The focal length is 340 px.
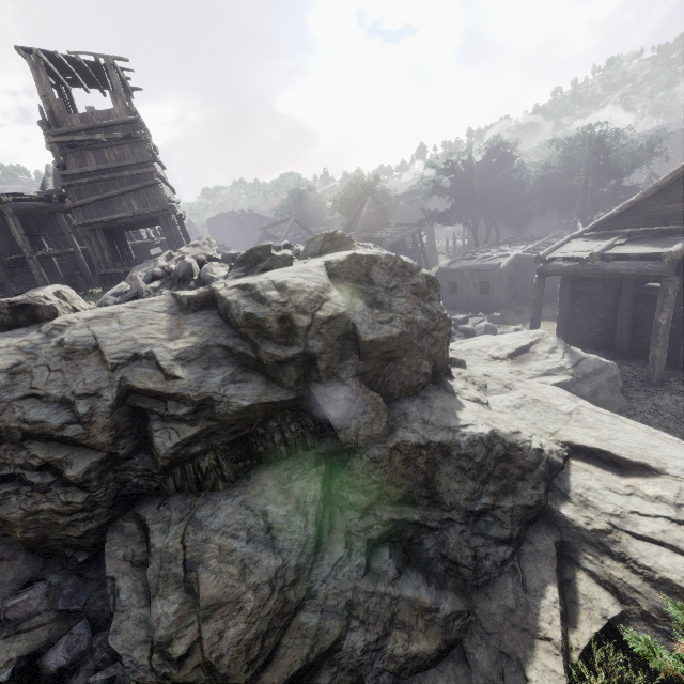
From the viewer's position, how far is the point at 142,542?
232 inches

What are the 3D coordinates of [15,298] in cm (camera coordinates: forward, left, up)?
(757, 723, 96)

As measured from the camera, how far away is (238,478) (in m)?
6.50

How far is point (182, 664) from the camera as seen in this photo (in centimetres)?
442

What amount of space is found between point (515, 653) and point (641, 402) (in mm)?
10165

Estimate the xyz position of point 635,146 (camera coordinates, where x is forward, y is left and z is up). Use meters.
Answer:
(26.91, -23.08, 15.34)

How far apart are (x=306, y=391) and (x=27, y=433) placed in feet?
16.4

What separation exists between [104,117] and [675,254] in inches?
830

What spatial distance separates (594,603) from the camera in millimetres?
5703

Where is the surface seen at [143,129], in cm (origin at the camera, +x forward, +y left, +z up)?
(1392, 807, 864)

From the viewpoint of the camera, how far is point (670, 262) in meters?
11.0

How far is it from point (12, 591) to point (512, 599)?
9019 mm

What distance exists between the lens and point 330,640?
200 inches

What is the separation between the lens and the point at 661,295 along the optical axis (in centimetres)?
1147

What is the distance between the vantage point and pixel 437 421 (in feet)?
23.0

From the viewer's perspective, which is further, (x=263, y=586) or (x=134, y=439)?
(x=134, y=439)

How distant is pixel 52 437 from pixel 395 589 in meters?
6.52

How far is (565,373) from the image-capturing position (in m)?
12.0

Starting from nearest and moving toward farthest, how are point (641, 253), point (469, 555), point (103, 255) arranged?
point (469, 555) < point (641, 253) < point (103, 255)

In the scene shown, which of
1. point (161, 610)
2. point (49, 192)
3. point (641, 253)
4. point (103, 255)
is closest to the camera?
point (161, 610)

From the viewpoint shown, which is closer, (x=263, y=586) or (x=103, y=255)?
(x=263, y=586)

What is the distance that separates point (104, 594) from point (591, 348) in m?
18.7

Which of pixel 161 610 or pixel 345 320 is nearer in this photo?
pixel 161 610
